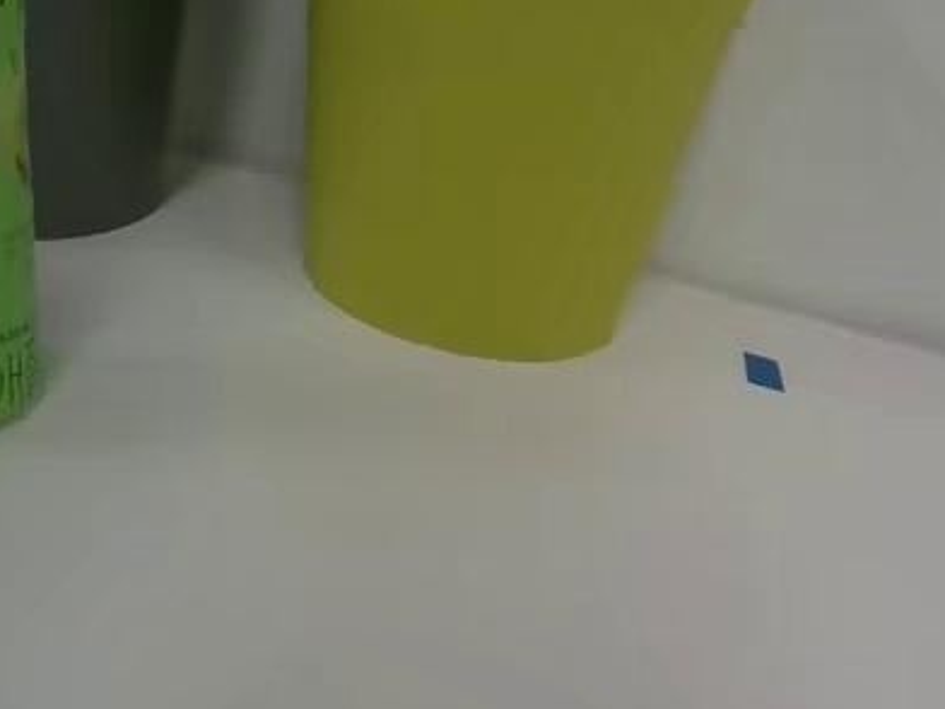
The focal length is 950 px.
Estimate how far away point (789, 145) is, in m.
0.517
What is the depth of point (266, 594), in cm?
26.3
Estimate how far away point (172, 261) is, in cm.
42.0
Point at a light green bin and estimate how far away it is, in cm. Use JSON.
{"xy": [538, 22], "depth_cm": 33.0}
